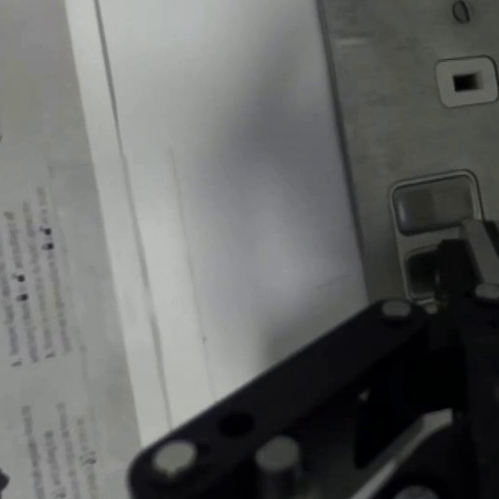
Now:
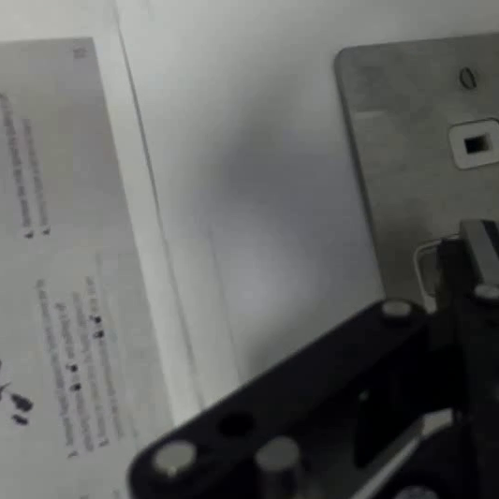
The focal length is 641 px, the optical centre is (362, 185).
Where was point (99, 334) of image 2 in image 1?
[49, 246]
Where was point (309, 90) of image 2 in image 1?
[286, 12]
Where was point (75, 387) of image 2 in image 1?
[22, 297]
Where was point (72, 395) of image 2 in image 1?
[18, 305]
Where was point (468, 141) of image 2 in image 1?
[457, 78]
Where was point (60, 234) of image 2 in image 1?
[12, 142]
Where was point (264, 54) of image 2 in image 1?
out of view
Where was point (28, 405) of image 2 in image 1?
out of view
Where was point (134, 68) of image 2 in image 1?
out of view
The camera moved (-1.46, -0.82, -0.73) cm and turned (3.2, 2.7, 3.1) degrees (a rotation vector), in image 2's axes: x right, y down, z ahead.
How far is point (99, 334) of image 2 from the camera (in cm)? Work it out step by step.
In image 1: (49, 246)
Lens distortion: small
With the camera's turn undone = (49, 246) rotated by (-3.2, -2.7, -3.1) degrees = (13, 303)
Disparity in x = 13 − 99 = -86 px
Pixels from centre = 13 − 362 = -349 px
Depth = (focal length × move right − pixels from centre × move ahead) / disparity = (641 × (-1.46) − (-349) × (-0.73)) / (-86) = (-935.86 − 254.77) / (-86) = -1190.63 / (-86) = 13.8 cm
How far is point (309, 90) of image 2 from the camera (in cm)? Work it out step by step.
In image 1: (286, 12)
Lens distortion: small
With the camera's turn undone = (286, 12) rotated by (-3.2, -2.7, -3.1) degrees = (248, 54)
Disparity in x = 248 − 309 = -61 px
Pixels from centre = 248 − 362 = -114 px
Depth = (focal length × move right − pixels from centre × move ahead) / disparity = (641 × (-1.46) − (-114) × (-0.73)) / (-61) = (-935.86 − 83.22) / (-61) = -1019.08 / (-61) = 16.7 cm
